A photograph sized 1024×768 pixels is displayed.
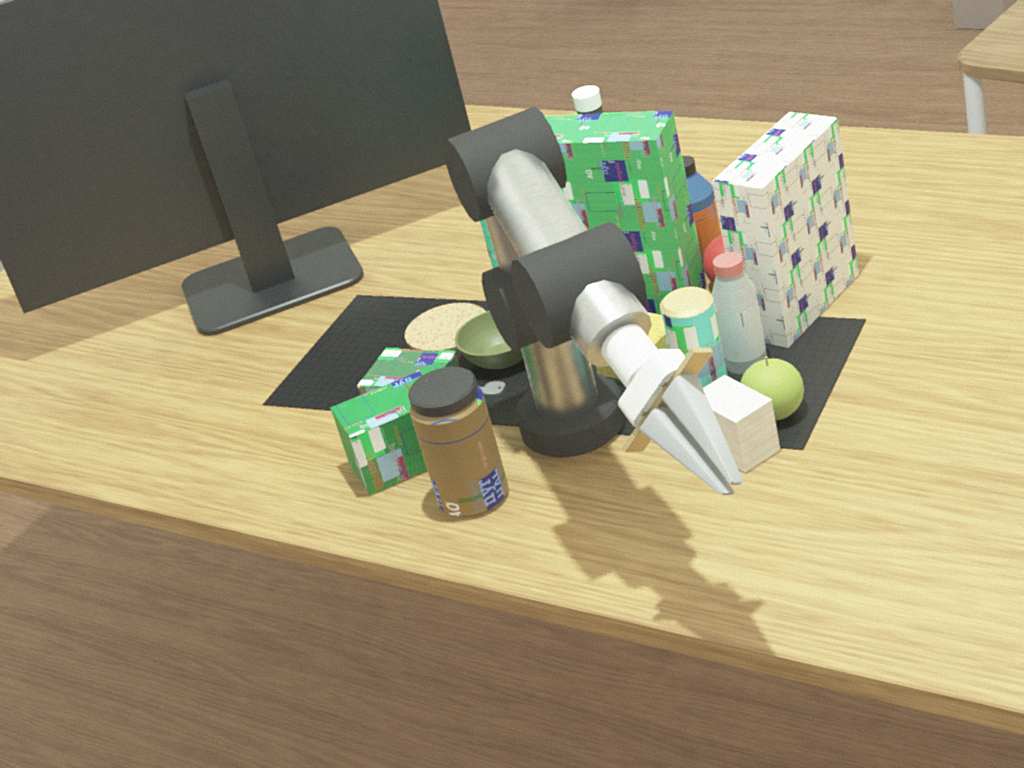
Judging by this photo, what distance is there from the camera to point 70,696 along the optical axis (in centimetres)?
272.5

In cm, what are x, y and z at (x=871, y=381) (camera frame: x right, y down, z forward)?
(36.7, -0.3, 182.8)

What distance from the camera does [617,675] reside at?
2496 millimetres

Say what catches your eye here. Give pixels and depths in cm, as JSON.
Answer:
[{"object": "bottle", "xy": [737, 314], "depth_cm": 184.6}, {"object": "coaster", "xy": [440, 326], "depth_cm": 209.9}]

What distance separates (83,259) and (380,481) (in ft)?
1.901

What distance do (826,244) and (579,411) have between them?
0.338 metres

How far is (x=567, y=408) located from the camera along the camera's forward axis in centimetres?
182.3

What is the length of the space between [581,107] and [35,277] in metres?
0.709

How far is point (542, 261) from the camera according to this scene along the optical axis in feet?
5.044

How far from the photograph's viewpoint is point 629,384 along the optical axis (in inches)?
59.27

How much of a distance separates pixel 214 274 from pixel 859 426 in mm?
938

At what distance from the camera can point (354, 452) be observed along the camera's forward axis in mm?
1828

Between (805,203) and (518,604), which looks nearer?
(518,604)

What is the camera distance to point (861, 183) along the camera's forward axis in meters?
2.170

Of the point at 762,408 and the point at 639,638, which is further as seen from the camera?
the point at 762,408

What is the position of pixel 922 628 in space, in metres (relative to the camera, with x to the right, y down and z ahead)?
(0.348, 0.207, 1.517)

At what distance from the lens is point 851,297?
196.6 centimetres

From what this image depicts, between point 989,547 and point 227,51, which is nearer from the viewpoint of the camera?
point 989,547
